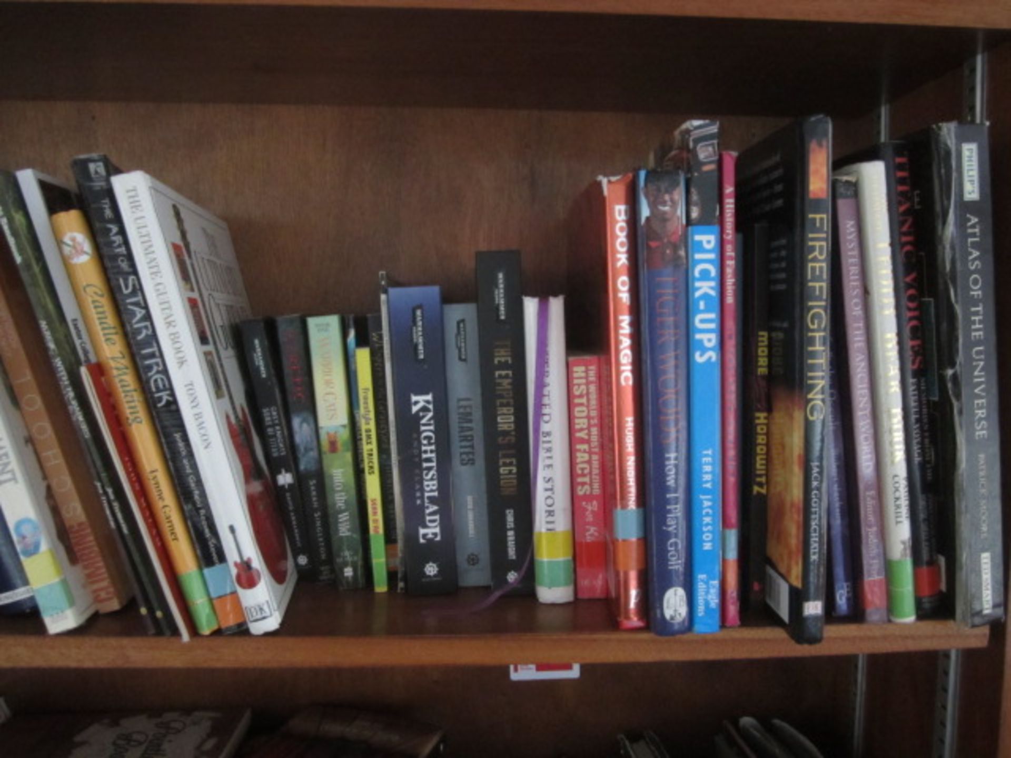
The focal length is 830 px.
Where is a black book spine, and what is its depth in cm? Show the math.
Location: (969, 366)
Endpoints: (960, 123), (977, 625)
Span in pixels = sqrt((977 - 960)^2 + (625 - 123)^2) = 502 px
Actual span ≈ 30.1 cm
Distance from the camera = focal length * actual span / span in pixels = 830 * 30.1 / 502 = 49.8 cm
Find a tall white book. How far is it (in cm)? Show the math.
Location: (888, 383)
Endpoints: (868, 161), (904, 621)
Span in pixels = sqrt((904 - 868)^2 + (621 - 161)^2) = 461 px
Actual span ≈ 27.9 cm
Distance from the camera = focal length * actual span / span in pixels = 830 * 27.9 / 461 = 50.2 cm
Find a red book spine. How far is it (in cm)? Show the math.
Location: (728, 391)
Endpoints: (728, 152), (732, 626)
Span in pixels = sqrt((732 - 728)^2 + (626 - 152)^2) = 474 px
Actual span ≈ 28.6 cm
Distance from the camera = focal length * actual span / span in pixels = 830 * 28.6 / 474 = 50.1 cm
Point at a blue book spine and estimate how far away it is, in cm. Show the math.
Location: (665, 397)
Endpoints: (661, 171), (670, 631)
Span in pixels = sqrt((670 - 661)^2 + (631 - 171)^2) = 460 px
Actual span ≈ 27.1 cm
Distance from the camera = focal length * actual span / span in pixels = 830 * 27.1 / 460 = 48.9 cm
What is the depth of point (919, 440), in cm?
51.3
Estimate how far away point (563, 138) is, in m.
0.665
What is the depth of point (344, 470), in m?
0.569
